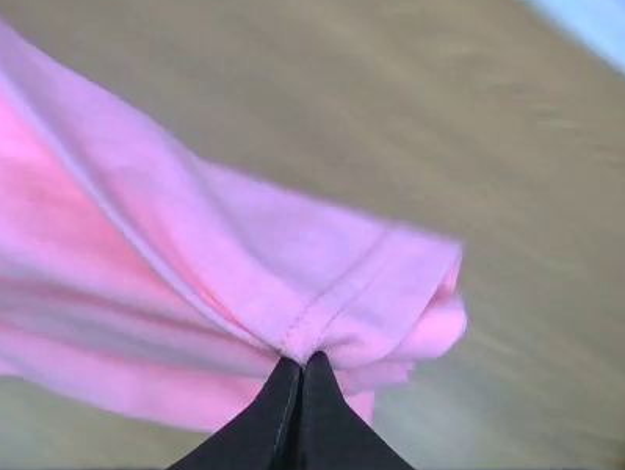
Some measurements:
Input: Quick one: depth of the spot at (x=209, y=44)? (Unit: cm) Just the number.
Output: 40.3
